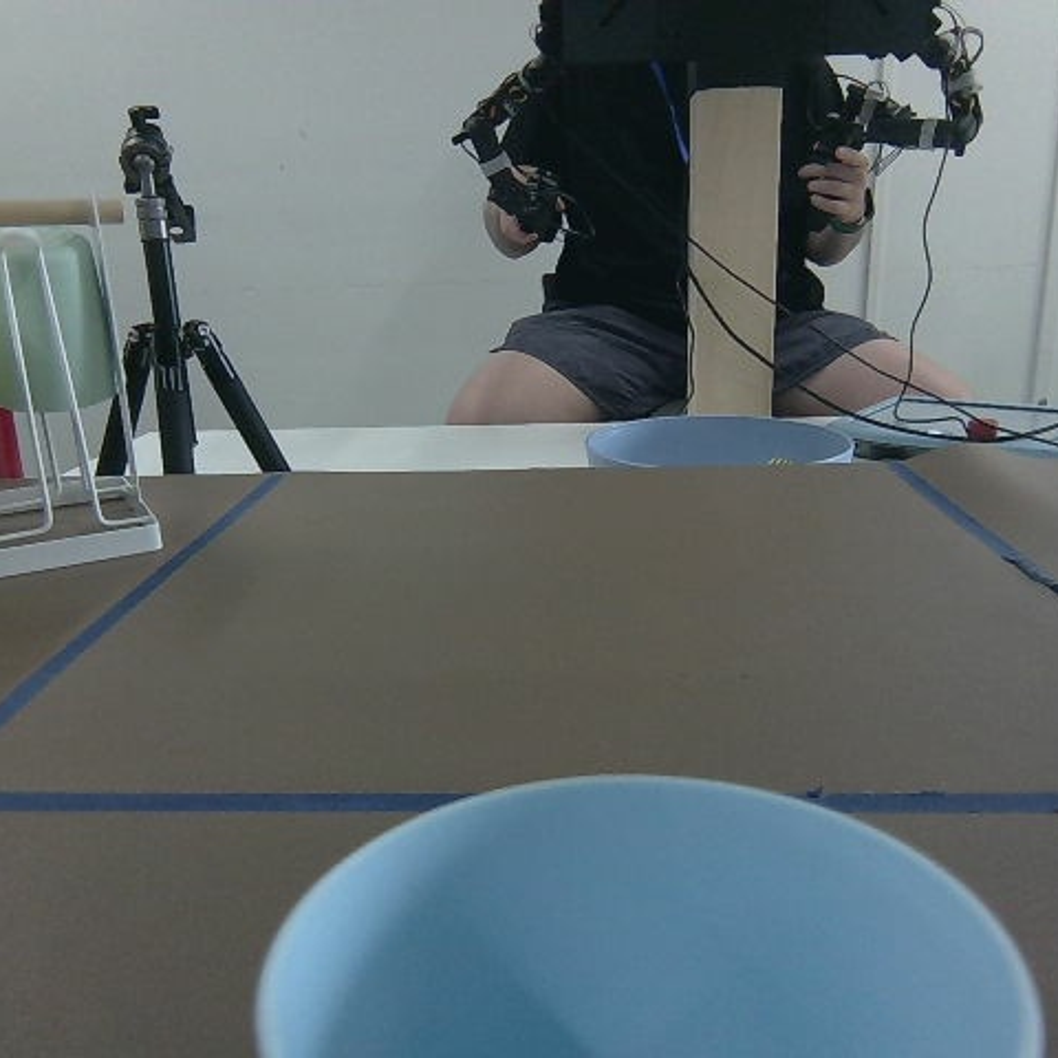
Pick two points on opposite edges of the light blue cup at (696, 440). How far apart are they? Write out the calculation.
Actual size ≈ 19.6 cm
Edge pixels: (587, 444), (847, 436)
Size in pixels = sqrt((847 - 587)^2 + (444 - 436)^2) = 260 px
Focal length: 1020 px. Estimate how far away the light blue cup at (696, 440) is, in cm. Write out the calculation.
Depth = focal length * actual size / size in pixels = 1020 * 19.6 / 260 = 76.9 cm
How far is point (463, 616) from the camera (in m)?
0.43
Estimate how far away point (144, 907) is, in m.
0.25
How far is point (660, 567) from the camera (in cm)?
48.3
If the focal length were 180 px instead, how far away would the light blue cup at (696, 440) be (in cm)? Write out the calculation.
Depth = focal length * actual size / size in pixels = 180 * 19.6 / 260 = 13.6 cm
